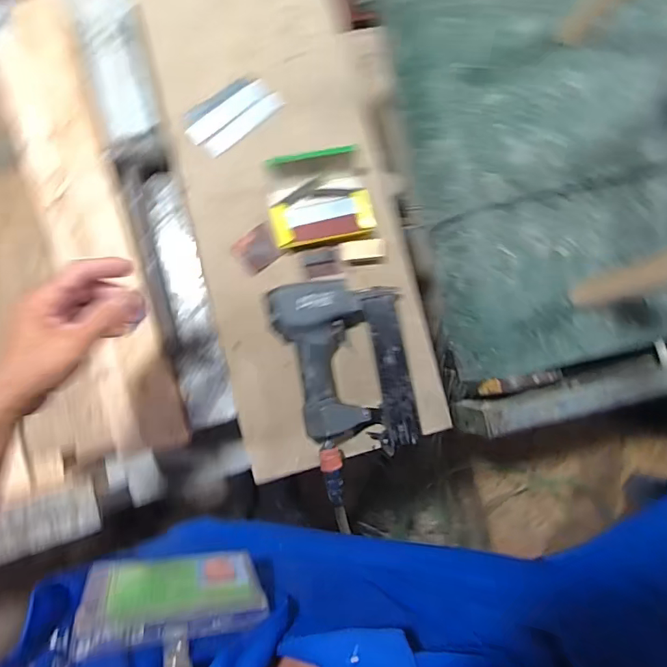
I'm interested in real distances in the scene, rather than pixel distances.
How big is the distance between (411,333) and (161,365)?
0.339 m

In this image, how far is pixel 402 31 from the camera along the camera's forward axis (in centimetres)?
87.9

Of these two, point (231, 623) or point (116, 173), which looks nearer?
point (231, 623)

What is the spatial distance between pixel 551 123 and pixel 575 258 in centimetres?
23.8

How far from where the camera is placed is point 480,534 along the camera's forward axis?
1.397 metres

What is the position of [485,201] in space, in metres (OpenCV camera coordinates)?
(0.270, -0.235, 0.856)

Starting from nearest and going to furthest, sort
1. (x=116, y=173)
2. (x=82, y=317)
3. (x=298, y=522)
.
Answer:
(x=82, y=317) < (x=116, y=173) < (x=298, y=522)

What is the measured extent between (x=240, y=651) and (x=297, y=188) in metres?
0.539

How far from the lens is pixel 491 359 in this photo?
84.0cm

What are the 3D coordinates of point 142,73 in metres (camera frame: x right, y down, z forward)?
(-0.269, -0.365, 0.676)

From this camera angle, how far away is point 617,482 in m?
1.357

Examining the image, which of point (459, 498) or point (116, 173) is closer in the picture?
point (116, 173)

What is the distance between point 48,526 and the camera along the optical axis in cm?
62.9

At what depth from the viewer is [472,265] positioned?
843 mm

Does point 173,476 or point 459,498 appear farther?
point 459,498

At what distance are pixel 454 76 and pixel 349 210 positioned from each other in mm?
399

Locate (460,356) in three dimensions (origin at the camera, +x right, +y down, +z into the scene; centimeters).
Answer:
(23.3, 4.2, 88.4)

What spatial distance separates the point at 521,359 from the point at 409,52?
592mm

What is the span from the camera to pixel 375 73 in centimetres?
92.9

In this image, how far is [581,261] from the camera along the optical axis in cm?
86.6

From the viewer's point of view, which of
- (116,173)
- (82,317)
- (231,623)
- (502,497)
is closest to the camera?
(231,623)

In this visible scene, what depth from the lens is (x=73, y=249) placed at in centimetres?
62.1

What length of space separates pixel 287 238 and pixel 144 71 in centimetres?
31.7
